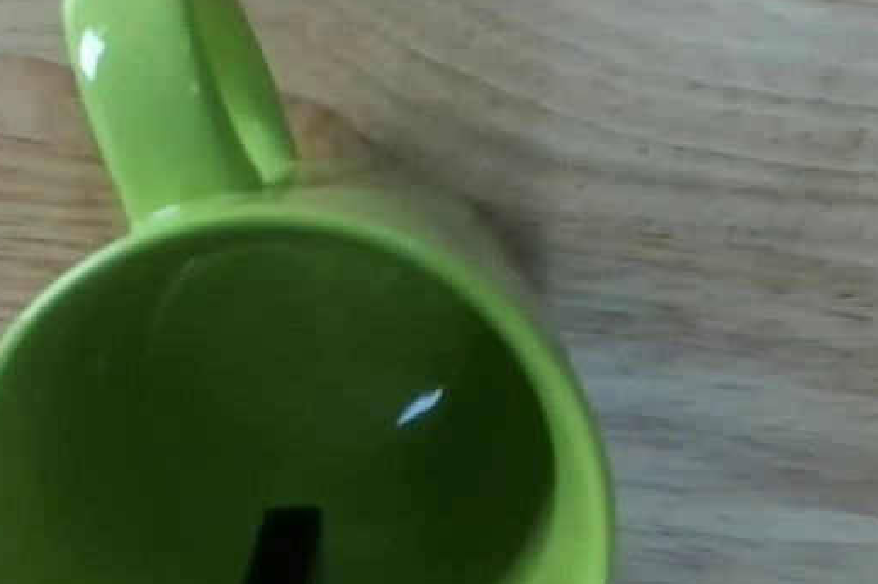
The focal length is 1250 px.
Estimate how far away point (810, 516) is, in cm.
25.9
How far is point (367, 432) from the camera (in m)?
0.248
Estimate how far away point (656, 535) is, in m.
0.260
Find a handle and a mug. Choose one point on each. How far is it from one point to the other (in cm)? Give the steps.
Handle: at (179, 90), depth ~ 16.0 cm
Mug: at (292, 353), depth ~ 24.4 cm
Offset across the image ~ 3.1 cm
Depth offset = 24.4 - 16.0 = 8.4 cm
Distance = sqrt(offset across the image**2 + depth offset**2) = sqrt(3.1**2 + 8.4**2) = 9.0 cm
